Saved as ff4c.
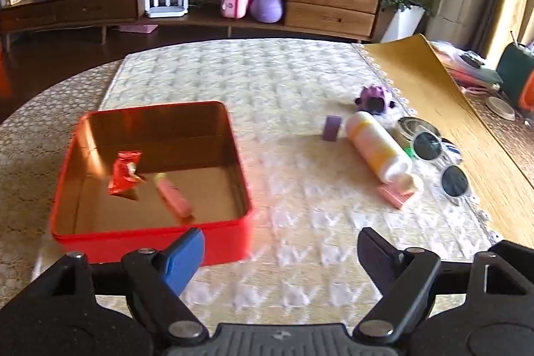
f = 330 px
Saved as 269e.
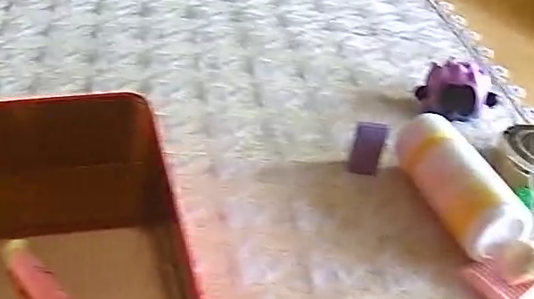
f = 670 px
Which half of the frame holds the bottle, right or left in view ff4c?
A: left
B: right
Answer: B
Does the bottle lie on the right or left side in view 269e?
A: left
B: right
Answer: B
